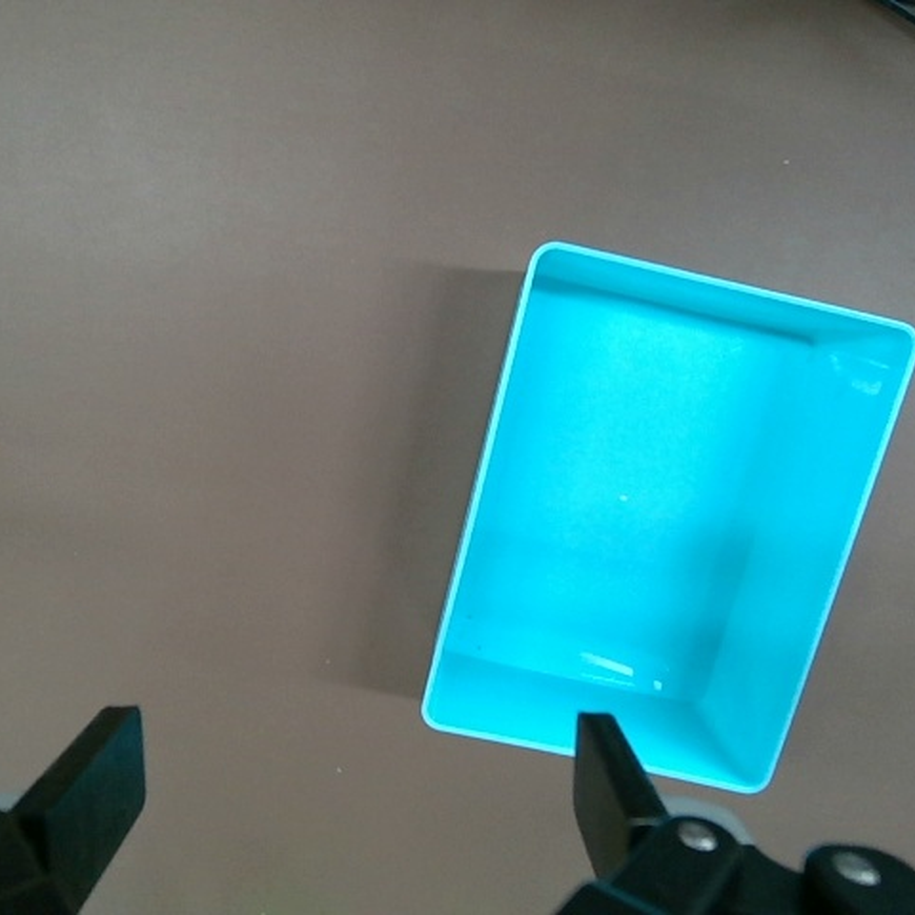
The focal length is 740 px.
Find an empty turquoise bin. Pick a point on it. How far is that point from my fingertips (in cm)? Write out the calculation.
Where the fingertips would meet: pixel (365, 729), depth ≈ 16.4 cm
Empty turquoise bin: pixel (637, 496), depth ≈ 56.1 cm
Forward = object depth − fingertip depth = 56.1 − 16.4 = 39.7 cm
Right of the fingertips ≈ 18.0 cm
Down from the fingertips ≈ -3.2 cm
Distance = √(forward² + right² + down²) = √(39.7² + 18.0² + (-3.2)²) = 43.7 cm
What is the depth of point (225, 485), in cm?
56.8
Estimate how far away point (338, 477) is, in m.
0.56
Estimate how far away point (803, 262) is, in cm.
53.0
